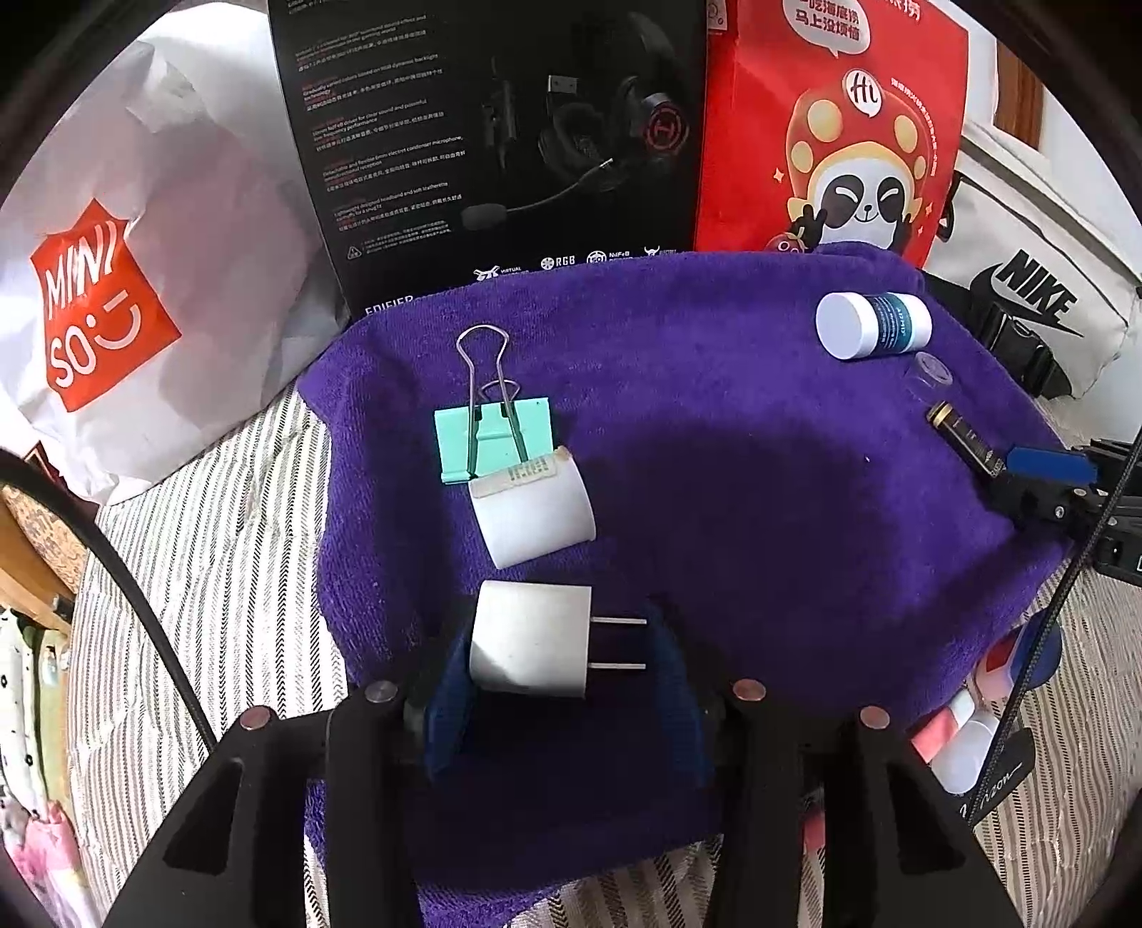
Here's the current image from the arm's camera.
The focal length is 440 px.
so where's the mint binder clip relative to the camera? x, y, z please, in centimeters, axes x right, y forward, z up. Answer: [-2.4, 14.9, 2.0]
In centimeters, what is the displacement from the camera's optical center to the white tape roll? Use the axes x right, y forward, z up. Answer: [-0.7, 11.9, -0.4]
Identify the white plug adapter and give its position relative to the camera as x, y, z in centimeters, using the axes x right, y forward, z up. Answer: [-0.7, 9.9, -3.4]
